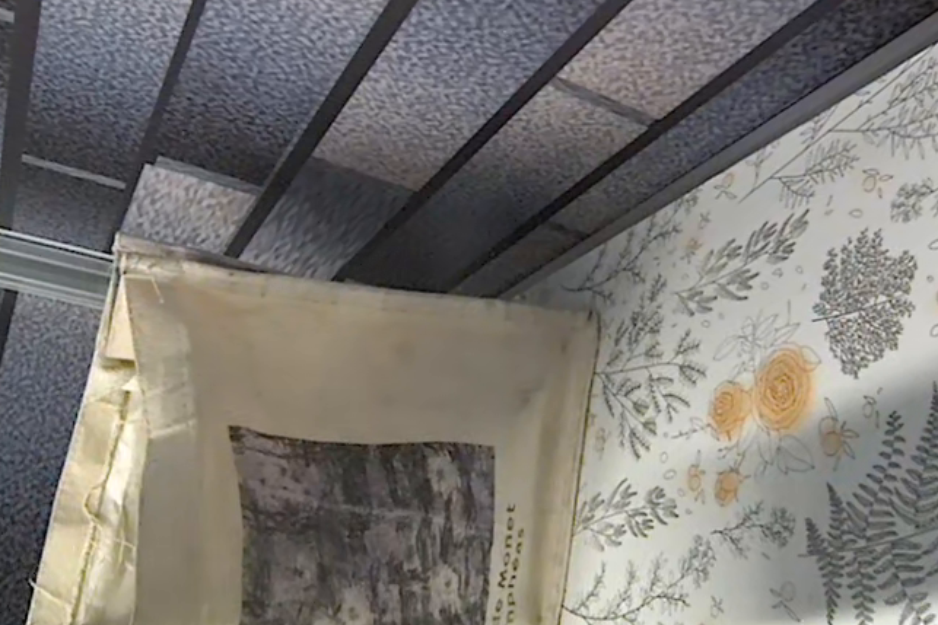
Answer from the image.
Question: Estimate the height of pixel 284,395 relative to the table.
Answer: It's 204 mm up.

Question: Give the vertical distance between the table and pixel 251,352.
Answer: Its height is 226 mm.

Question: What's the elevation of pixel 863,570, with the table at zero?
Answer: Its height is 0 mm.

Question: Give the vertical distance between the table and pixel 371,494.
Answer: It's 150 mm up.

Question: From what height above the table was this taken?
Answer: The camera is at 340 mm.

